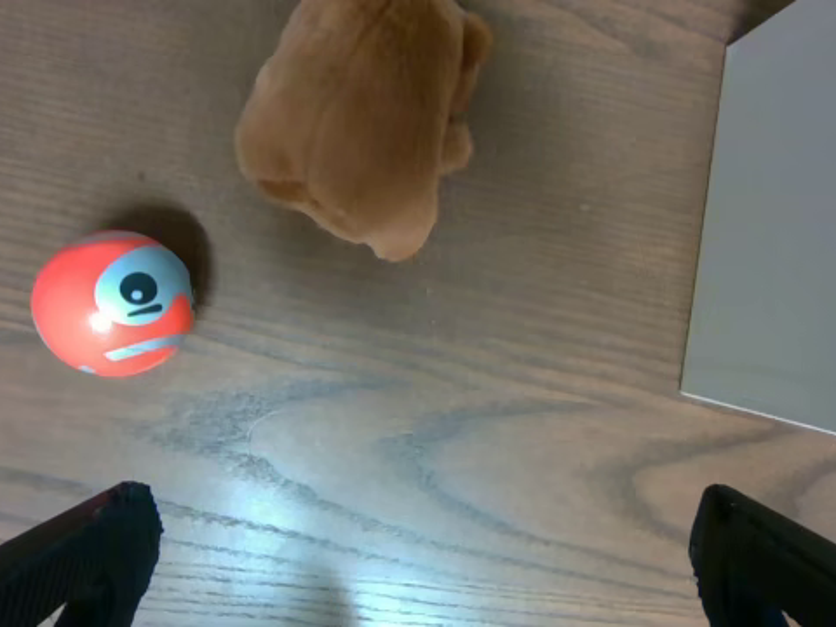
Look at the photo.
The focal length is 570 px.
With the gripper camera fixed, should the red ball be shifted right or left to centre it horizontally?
right

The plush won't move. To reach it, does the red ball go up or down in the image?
up

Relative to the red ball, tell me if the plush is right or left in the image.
right

